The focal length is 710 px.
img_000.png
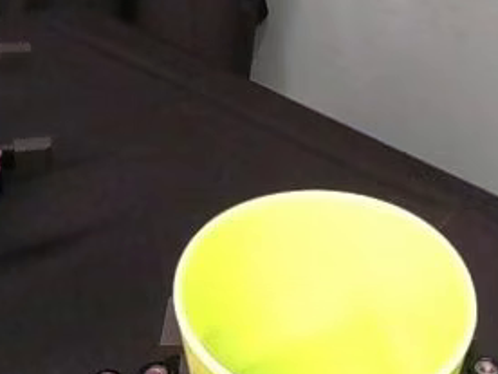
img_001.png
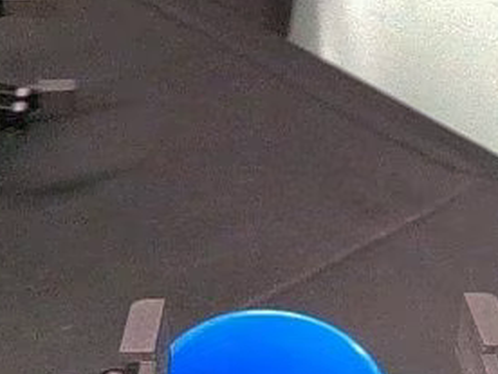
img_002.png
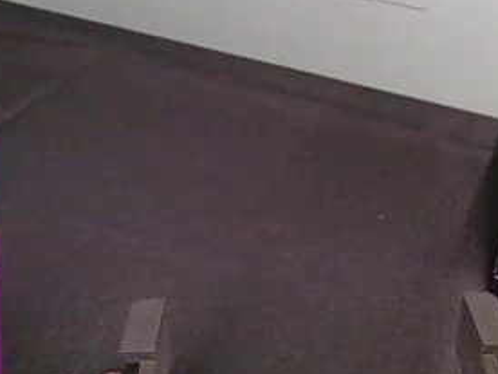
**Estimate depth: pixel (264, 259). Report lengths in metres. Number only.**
0.300

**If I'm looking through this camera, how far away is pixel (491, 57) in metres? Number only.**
0.646

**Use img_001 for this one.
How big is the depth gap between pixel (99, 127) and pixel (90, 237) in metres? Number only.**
0.103

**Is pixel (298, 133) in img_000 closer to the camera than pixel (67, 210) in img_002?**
no

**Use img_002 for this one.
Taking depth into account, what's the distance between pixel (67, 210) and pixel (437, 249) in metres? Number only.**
0.164

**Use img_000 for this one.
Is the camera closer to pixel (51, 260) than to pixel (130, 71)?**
yes

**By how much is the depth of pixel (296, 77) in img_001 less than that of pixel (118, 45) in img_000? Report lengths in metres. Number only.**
0.146

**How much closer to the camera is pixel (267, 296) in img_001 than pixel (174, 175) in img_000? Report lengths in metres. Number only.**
0.137

